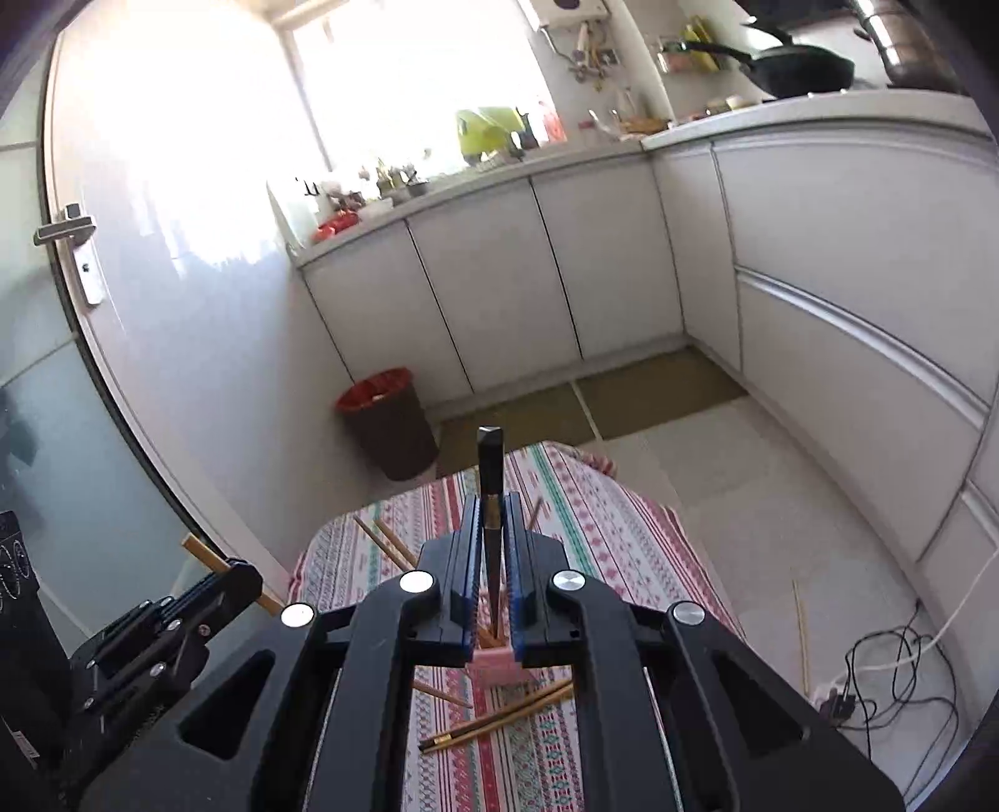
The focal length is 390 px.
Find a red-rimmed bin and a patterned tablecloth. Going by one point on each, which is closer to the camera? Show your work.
Red-rimmed bin: at (388, 425), depth ~ 113.0 cm
Patterned tablecloth: at (600, 519), depth ~ 51.4 cm
Depths: 51.4 < 113.0
Closer to the camera: patterned tablecloth
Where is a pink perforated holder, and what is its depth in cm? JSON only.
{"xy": [497, 663], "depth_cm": 30.6}
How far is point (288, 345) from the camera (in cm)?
98.8
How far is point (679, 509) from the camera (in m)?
0.77
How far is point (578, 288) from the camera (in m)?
1.20
